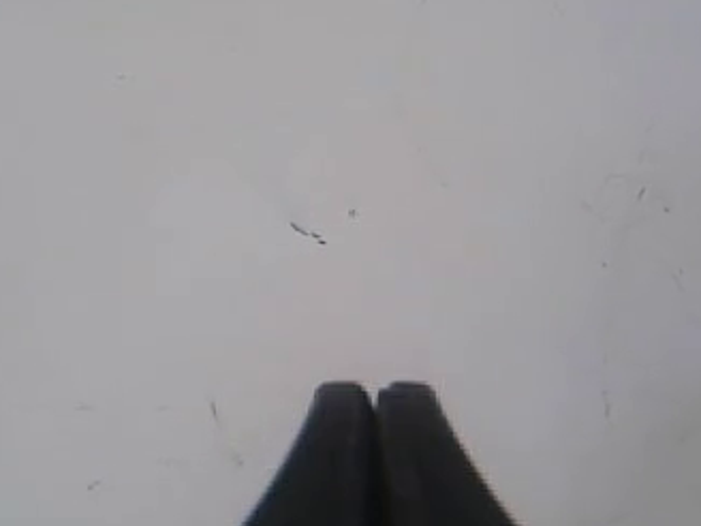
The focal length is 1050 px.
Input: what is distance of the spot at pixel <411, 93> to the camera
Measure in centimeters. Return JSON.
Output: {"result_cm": 37.2}
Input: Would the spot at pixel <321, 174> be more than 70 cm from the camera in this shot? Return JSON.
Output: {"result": false}
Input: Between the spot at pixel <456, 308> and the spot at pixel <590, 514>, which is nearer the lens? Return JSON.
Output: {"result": "spot at pixel <590, 514>"}
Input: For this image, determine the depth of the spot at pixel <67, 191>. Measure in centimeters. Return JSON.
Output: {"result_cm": 33.5}
